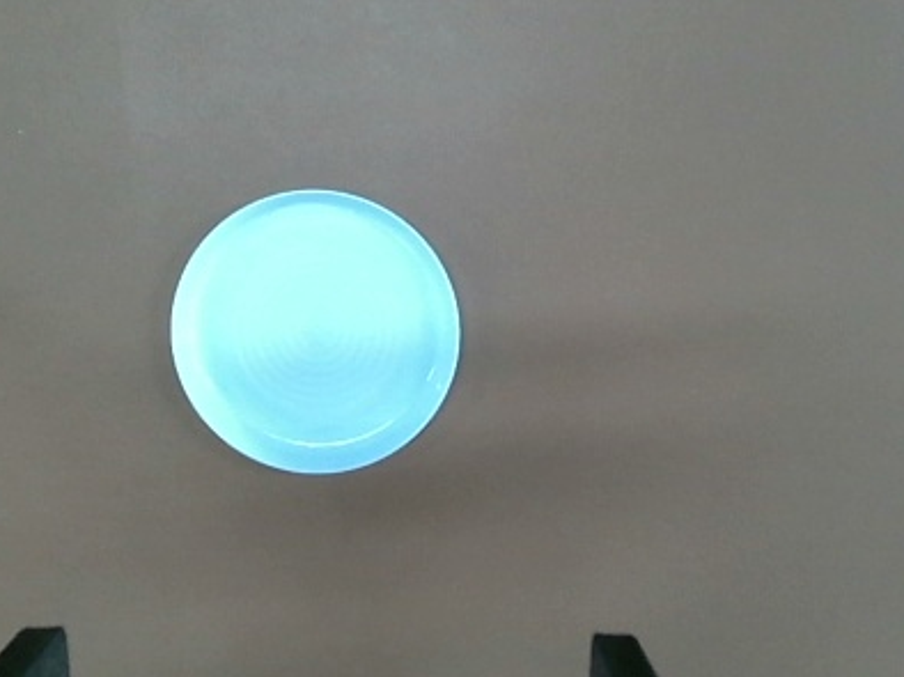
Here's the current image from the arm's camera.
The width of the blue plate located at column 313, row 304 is 18.4 cm.
